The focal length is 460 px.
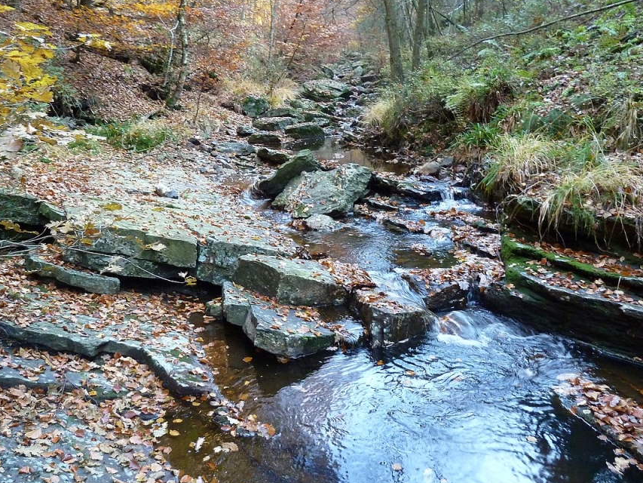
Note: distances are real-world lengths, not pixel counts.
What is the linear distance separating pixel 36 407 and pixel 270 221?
6023 mm

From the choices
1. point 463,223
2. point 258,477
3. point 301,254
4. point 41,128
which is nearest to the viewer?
point 41,128

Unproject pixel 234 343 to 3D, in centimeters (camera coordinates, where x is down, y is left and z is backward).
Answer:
(122, 105, -548)

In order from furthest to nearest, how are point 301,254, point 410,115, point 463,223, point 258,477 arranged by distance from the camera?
point 410,115 > point 463,223 > point 301,254 > point 258,477

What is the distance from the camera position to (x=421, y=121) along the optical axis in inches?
540

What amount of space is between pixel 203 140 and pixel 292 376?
35.7ft

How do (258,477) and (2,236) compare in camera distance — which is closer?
(258,477)

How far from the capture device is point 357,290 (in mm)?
6454

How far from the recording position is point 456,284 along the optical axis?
6681 mm

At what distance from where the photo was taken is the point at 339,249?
814cm

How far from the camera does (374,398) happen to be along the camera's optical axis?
4.87m

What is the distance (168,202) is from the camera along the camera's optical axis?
8166 millimetres

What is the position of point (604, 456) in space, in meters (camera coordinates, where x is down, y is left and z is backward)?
(1.89, -2.50, -4.17)

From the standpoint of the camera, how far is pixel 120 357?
186 inches

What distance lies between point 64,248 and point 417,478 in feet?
15.5

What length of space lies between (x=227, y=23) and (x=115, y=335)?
54.8ft

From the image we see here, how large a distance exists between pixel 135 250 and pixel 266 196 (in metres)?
5.36

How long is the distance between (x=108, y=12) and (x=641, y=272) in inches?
547

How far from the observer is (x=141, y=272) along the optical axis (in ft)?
19.4

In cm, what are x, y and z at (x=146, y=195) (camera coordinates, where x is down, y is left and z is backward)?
(-84, 323, -838)

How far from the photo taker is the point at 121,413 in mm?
4099

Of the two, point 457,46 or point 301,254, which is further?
point 457,46

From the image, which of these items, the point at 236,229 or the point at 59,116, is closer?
the point at 236,229
